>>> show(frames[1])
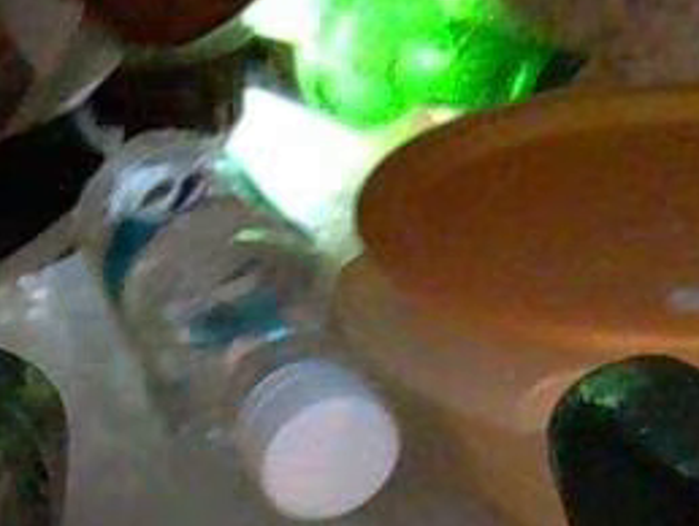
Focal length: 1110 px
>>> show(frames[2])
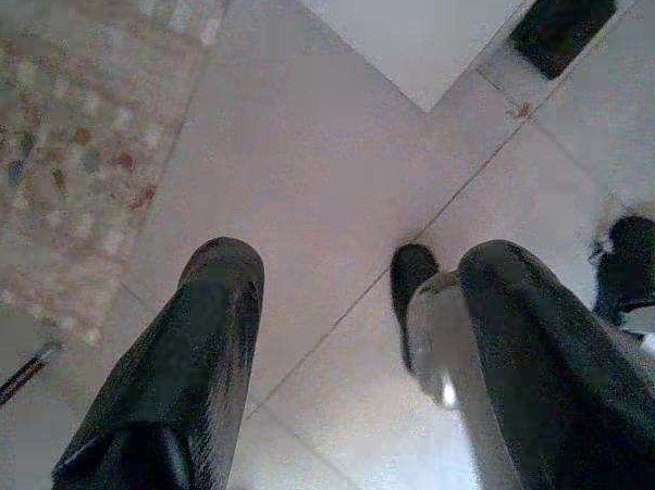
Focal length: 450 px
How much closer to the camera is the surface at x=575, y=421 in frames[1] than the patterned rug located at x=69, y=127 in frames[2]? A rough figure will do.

0.54 m

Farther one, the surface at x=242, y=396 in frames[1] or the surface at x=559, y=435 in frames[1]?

the surface at x=242, y=396 in frames[1]

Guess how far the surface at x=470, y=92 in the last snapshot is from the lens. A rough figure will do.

0.57 m

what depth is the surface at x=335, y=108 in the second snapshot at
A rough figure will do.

0.60 m

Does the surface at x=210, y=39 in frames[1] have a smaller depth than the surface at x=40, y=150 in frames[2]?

yes

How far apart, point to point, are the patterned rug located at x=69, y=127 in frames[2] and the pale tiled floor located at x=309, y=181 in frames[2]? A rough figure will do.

0.36 m

